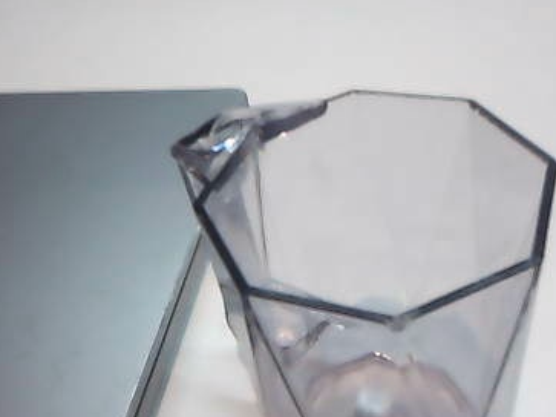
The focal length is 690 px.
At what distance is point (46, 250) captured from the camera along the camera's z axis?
27.9 centimetres

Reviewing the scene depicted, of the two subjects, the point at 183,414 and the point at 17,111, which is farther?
the point at 17,111

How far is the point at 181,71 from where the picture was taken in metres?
0.421

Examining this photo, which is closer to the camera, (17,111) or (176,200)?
(176,200)

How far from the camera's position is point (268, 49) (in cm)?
42.7

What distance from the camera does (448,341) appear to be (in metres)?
0.192

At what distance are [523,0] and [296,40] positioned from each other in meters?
0.139

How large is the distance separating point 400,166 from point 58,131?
193 millimetres

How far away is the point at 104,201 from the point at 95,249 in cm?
3.0

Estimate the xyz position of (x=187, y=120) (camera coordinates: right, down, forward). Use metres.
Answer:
(-0.044, -0.043, 0.338)

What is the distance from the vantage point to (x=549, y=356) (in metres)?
0.236

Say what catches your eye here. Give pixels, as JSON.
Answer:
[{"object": "water cup", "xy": [388, 319]}]

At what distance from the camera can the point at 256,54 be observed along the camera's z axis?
16.70 inches

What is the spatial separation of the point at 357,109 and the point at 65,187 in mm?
159

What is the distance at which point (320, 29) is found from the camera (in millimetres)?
438

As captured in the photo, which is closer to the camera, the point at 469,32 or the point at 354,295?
the point at 354,295

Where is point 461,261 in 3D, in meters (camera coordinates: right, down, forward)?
(0.070, 0.020, 0.268)

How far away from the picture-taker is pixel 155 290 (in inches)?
9.99
